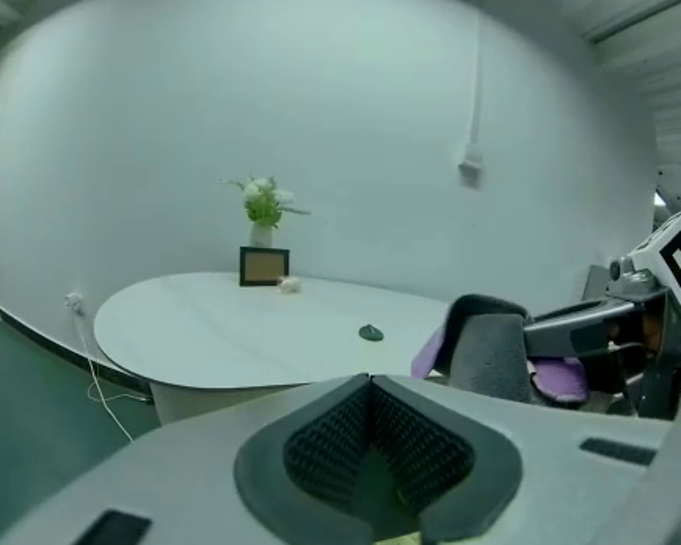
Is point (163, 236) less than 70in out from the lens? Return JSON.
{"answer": true}

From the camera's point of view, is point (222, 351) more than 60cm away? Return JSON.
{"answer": false}

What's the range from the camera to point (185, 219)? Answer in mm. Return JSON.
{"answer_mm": 822}

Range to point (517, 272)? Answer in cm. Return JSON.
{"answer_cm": 94.2}

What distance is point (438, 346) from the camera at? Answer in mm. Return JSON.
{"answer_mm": 217}

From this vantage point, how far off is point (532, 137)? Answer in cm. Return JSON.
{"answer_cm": 80.3}

